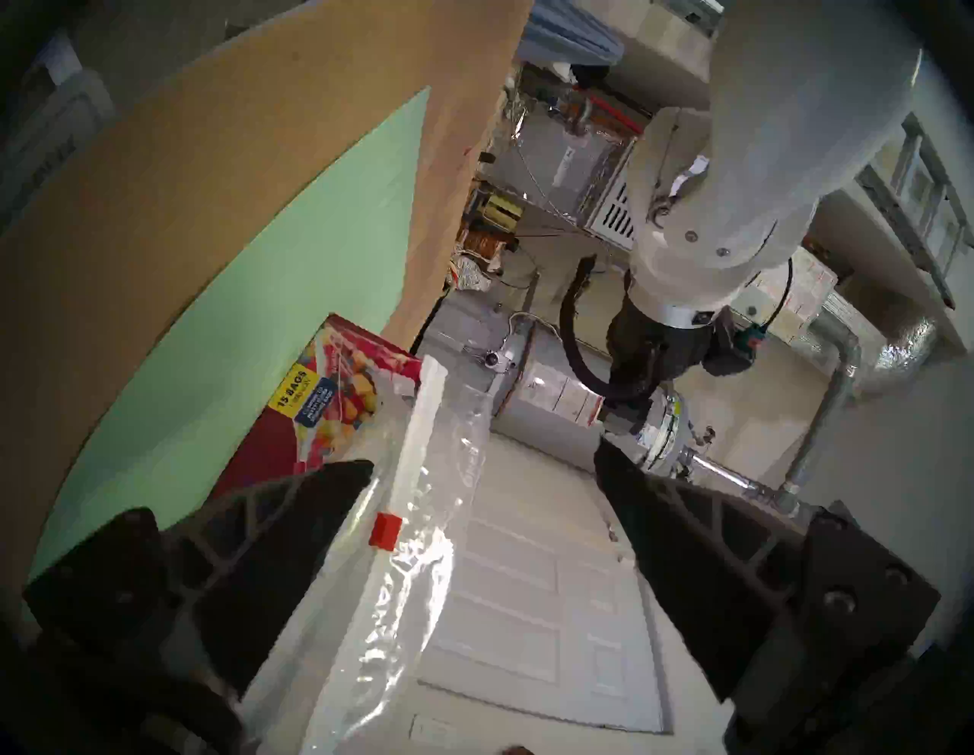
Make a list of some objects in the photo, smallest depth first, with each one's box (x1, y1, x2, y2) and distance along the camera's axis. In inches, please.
green paper sheet: [30, 88, 428, 579]; 7.2 in
red bag box: [209, 314, 422, 499]; 7.5 in
blue cloth: [517, 0, 624, 65]; 32.1 in
white door: [420, 435, 661, 731]; 51.4 in
gray water heater: [419, 291, 690, 475]; 67.9 in

